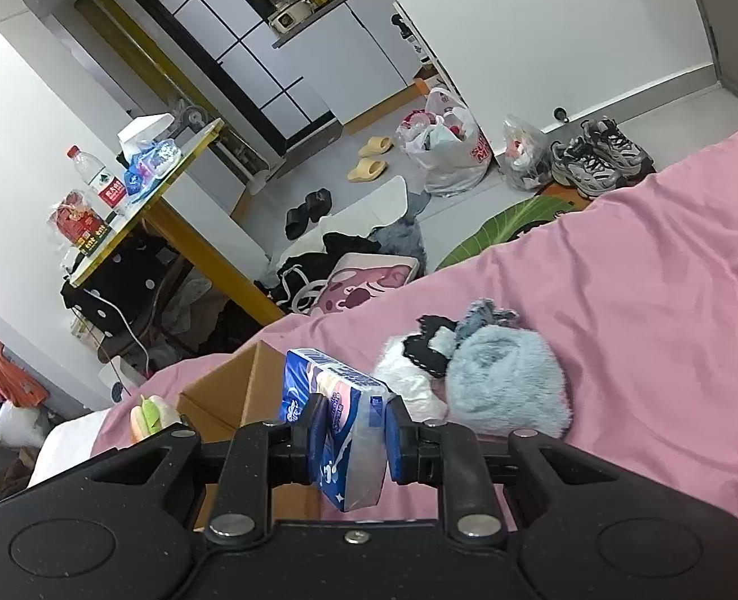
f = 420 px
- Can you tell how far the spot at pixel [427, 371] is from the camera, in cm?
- It's about 34 cm away.
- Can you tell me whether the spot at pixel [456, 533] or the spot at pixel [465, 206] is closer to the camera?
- I'd say the spot at pixel [456, 533].
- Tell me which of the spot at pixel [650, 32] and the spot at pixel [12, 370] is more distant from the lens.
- Probably the spot at pixel [12, 370].
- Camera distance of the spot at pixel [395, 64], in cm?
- Maybe 212 cm.
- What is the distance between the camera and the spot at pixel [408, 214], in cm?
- The spot at pixel [408, 214] sits about 146 cm away.
